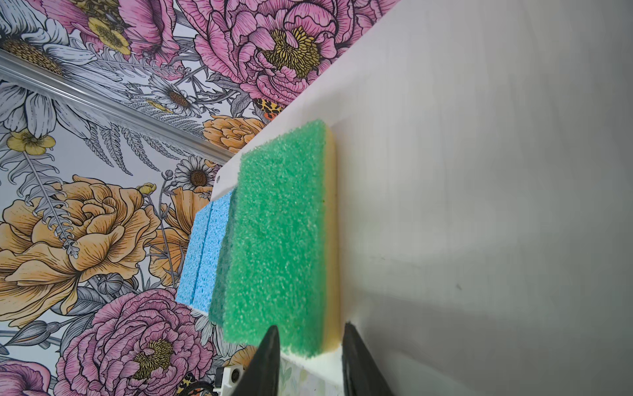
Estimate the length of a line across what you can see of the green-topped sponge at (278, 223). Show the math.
True span: about 11.3 cm
Endpoints: (276, 138), (282, 349)
Span in the image = sqrt((282 - 276)^2 + (349 - 138)^2) = 211 px
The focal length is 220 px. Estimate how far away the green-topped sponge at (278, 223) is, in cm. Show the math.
Distance from the camera = focal length * true span / span in the image = 220 * 11.3 / 211 = 11.8 cm
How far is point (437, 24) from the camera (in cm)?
10.9
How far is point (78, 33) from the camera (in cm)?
40.8
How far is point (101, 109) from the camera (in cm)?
57.1
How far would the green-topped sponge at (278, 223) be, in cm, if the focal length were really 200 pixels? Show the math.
Distance from the camera = focal length * true span / span in the image = 200 * 11.3 / 211 = 10.7 cm
